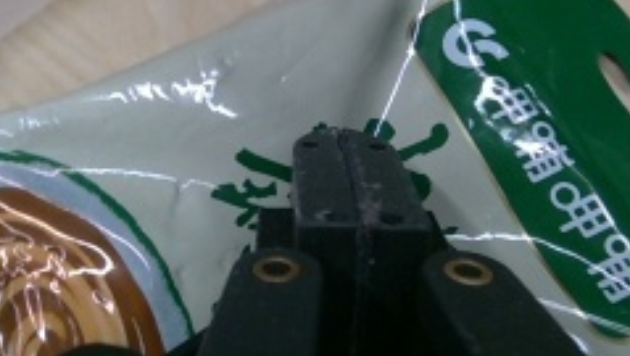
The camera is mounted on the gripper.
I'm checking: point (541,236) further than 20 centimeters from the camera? no
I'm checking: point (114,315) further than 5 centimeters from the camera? yes
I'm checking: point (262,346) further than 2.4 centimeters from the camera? yes
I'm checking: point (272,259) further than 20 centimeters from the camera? no
